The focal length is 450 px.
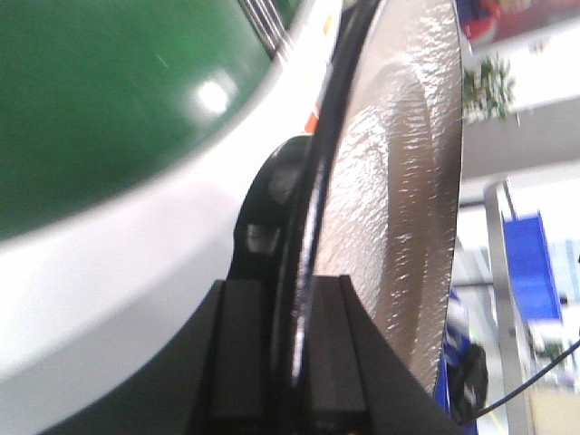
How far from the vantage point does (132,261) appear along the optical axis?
0.368 meters

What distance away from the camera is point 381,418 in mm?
68

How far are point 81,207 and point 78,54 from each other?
0.122 metres

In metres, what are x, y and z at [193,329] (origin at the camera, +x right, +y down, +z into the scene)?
(-0.017, 0.025, 0.087)

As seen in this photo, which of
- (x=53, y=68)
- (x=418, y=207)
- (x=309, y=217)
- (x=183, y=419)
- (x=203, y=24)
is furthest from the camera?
(x=203, y=24)

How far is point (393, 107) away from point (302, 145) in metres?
0.056

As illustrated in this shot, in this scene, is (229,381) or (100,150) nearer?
(229,381)

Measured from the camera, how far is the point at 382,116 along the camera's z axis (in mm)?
191

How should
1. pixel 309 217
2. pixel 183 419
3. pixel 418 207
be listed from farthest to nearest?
pixel 418 207, pixel 309 217, pixel 183 419

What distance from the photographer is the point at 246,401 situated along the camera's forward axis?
7.5 centimetres

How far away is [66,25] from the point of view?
35.4 cm

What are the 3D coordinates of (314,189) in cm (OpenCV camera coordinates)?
(0.7, -0.2, 9.5)

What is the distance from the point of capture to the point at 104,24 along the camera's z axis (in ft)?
1.246

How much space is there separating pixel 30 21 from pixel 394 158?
0.955 feet

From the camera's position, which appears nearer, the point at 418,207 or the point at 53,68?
the point at 418,207

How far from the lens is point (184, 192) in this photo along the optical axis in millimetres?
415

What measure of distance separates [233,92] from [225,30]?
7.4 centimetres

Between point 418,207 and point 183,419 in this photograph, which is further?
point 418,207

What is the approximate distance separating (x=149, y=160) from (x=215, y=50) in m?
0.166

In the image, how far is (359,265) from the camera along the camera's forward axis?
0.201 meters

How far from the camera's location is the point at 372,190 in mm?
199

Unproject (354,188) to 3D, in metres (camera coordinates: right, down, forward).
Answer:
(0.030, -0.004, 0.181)

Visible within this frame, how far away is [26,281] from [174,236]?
5.06 inches
